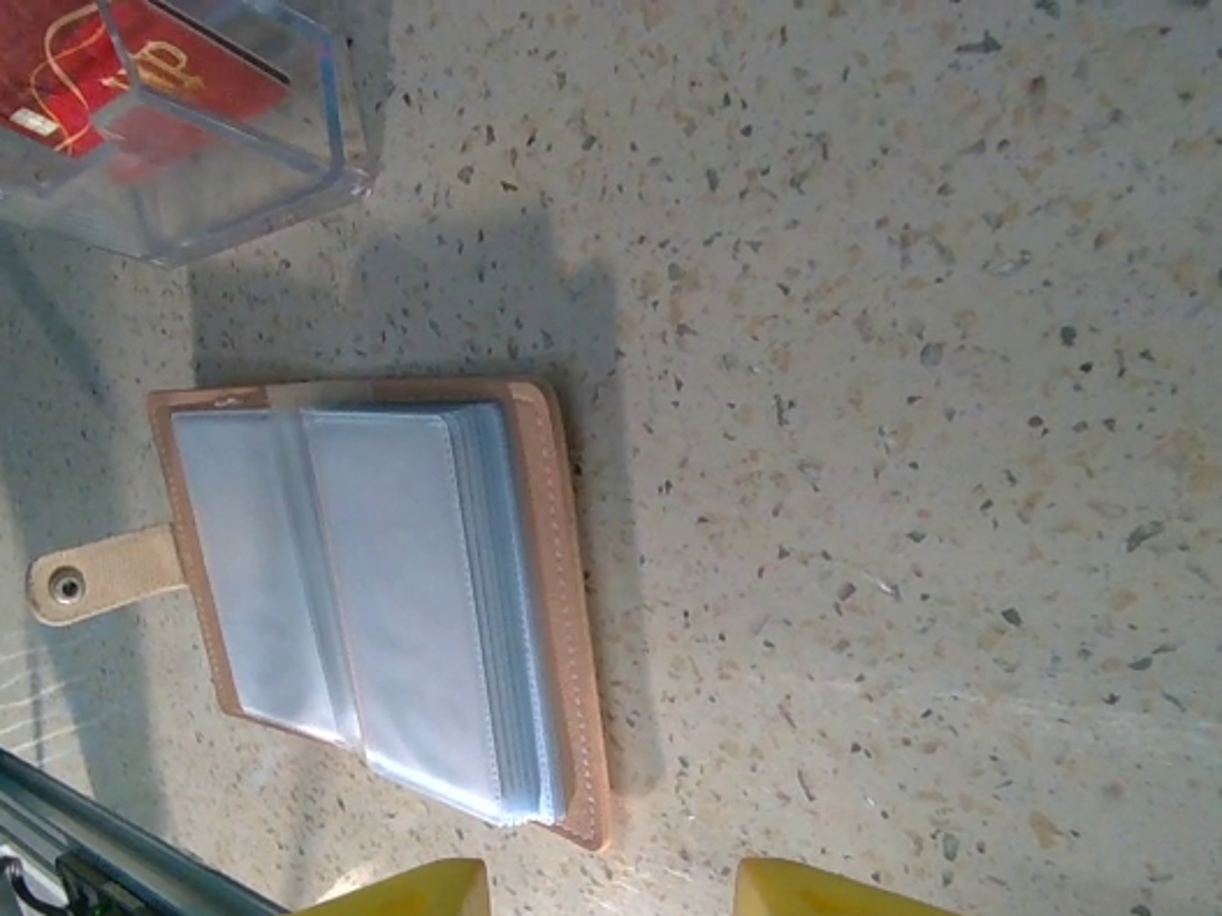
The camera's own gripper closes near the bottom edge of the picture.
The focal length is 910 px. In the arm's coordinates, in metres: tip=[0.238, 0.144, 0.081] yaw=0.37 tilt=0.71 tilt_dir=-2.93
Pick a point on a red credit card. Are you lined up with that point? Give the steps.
Red credit card: pixel (33, 68)
Going straight down, the gripper lands at: (904, 656)
Error right in the image: about -0.185 m
Error up in the image: about 0.101 m
Image right, in the arm's axes = (cos(yaw), sin(yaw)) = (cos(0.37), sin(0.37)) = (0.932, 0.362)
Image up, in the arm's axes = (-sin(yaw), cos(yaw)) = (-0.362, 0.932)
Move = error right * image right + error up * image up = -0.185 * (0.932, 0.362) + 0.101 * (-0.362, 0.932) = (-0.209, 0.027) m
Goal = tip + move = (0.238, 0.144) + (-0.209, 0.027) = (0.029, 0.171) m
Distance to move = sqrt((-0.209)^2 + 0.027^2) = 0.211 m
Lined up (within 0.02 m)? 0.211 >= 0.02, so no
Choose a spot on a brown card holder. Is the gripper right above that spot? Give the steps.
Brown card holder: pixel (86, 580)
Going straight down, the gripper lands at: (904, 656)
Error right in the image: about -0.226 m
Error up in the image: about -0.028 m (measured parallel to the ground, though from here the point appears above the landing spot)
Image right, in the arm's axes = (cos(yaw), sin(yaw)) = (cos(0.37), sin(0.37)) = (0.932, 0.362)
Image up, in the arm's axes = (-sin(yaw), cos(yaw)) = (-0.362, 0.932)
Move = error right * image right + error up * image up = -0.226 * (0.932, 0.362) + (-0.028) * (-0.362, 0.932) = (-0.200, -0.108) m
Goal = tip + move = (0.238, 0.144) + (-0.200, -0.108) = (0.038, 0.036) m
Distance to move = sqrt((-0.200)^2 + (-0.108)^2) = 0.227 m
Lined up (within 0.02 m)? 0.227 >= 0.02, so no
